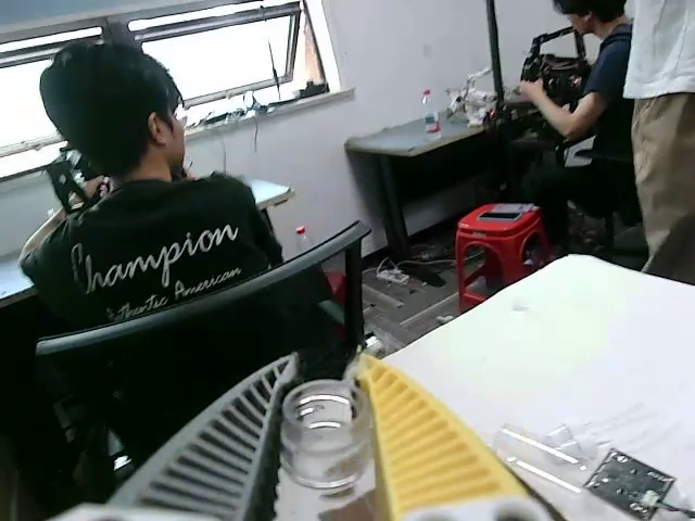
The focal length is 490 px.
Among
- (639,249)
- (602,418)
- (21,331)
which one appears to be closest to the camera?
(602,418)

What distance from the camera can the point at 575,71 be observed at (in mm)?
1798

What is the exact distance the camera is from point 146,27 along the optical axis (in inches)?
76.25

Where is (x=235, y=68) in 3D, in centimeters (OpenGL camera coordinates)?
(-50.3, 84.9, -216.5)

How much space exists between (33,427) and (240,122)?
139.6 cm

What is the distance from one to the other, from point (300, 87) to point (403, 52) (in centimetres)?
57.0

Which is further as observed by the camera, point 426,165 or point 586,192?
point 426,165

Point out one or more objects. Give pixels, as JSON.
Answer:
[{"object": "uncapped bottle", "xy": [324, 433]}]

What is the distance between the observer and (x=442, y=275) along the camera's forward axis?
236.3 centimetres

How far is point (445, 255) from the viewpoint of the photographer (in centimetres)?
253.1

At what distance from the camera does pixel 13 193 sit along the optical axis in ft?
5.99

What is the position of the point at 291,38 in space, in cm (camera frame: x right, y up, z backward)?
(-26.0, 100.9, -222.5)

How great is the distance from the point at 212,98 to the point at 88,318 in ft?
4.96

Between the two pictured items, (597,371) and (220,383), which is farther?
(220,383)

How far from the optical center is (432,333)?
0.74 metres

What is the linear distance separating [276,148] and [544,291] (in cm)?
170.6

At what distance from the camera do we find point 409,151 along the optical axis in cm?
206.1

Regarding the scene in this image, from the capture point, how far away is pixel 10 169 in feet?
5.99
